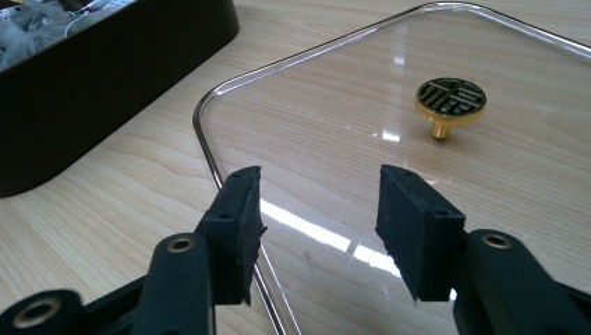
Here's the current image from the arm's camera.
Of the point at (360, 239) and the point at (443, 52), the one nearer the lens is the point at (360, 239).
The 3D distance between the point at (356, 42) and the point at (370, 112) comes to 3.4 in.
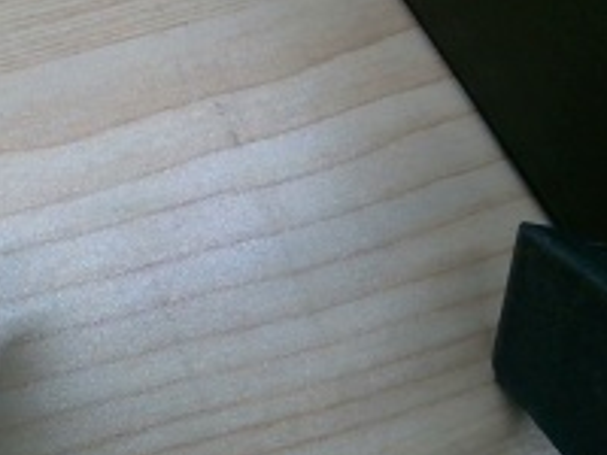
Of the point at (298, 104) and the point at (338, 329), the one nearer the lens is the point at (338, 329).
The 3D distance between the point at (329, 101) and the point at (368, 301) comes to 1.6 in.
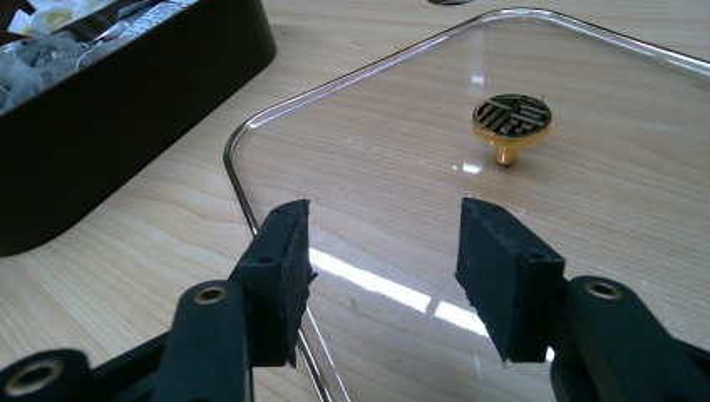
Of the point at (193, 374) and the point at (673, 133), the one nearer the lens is the point at (193, 374).
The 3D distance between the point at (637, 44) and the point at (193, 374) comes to 11.5 in.
